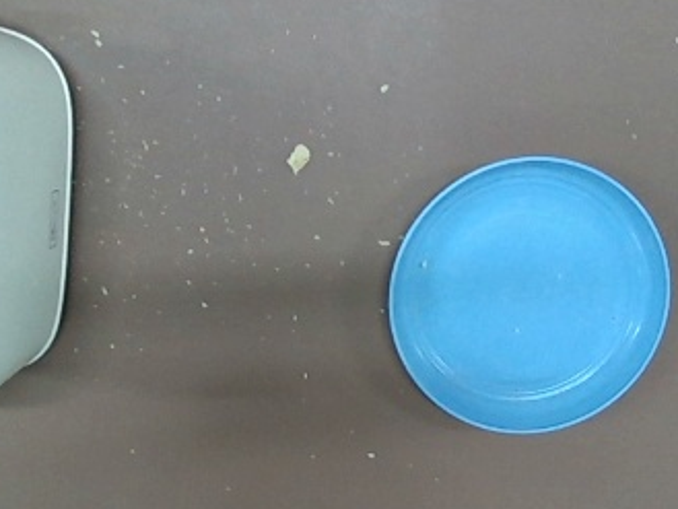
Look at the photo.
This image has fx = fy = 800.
Q: Is a gripper opening of 50 cm too small to fit around the blue plate at <528, 289>? Yes or no?
A: No.
Q: answer left or right: which way must the blue plate at <528, 289> move to be horizontally centred in the image?
A: left
